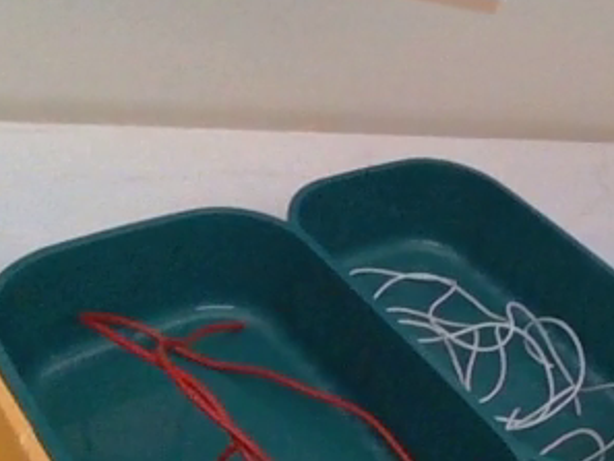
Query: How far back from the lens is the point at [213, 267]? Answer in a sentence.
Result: It's roughly 457 millimetres from the lens.
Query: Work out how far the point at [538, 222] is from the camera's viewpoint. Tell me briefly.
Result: About 505 millimetres.
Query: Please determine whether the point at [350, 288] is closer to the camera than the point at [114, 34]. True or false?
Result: True
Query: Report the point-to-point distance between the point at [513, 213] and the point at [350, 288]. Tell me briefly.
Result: Roughly 161 millimetres.
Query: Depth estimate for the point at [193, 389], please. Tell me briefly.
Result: Around 421 millimetres.
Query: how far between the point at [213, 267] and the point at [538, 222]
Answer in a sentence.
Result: That's roughly 204 millimetres.
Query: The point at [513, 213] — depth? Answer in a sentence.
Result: I'd say 519 millimetres.
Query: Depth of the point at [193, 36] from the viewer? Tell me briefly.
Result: 613 millimetres from the camera.
